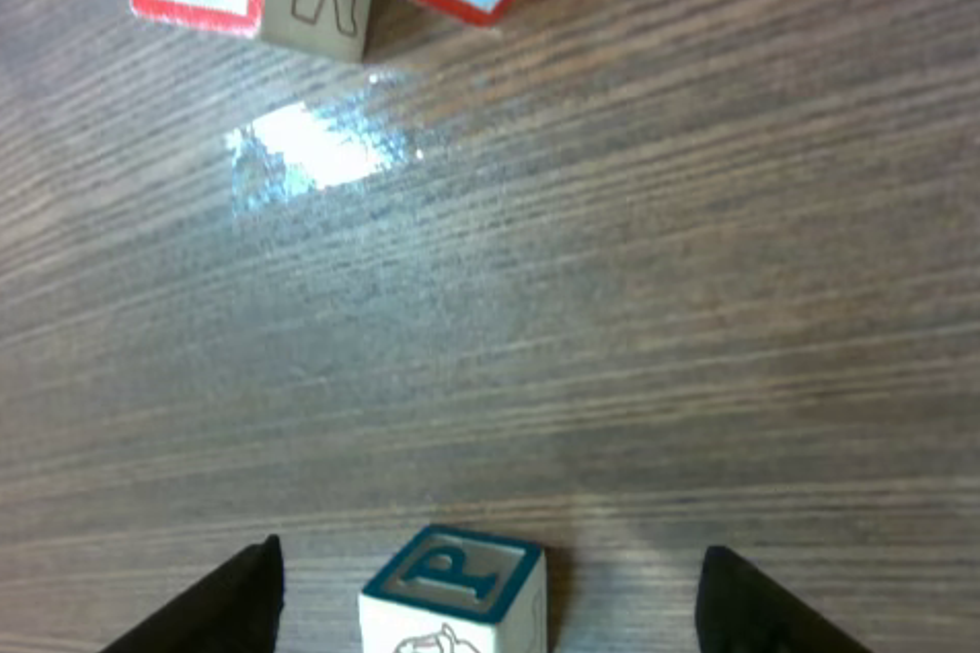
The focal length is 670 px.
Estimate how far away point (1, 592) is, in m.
0.23
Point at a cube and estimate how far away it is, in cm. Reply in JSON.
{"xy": [296, 7], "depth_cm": 11.2}
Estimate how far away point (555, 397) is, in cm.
13.3
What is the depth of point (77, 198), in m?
0.17
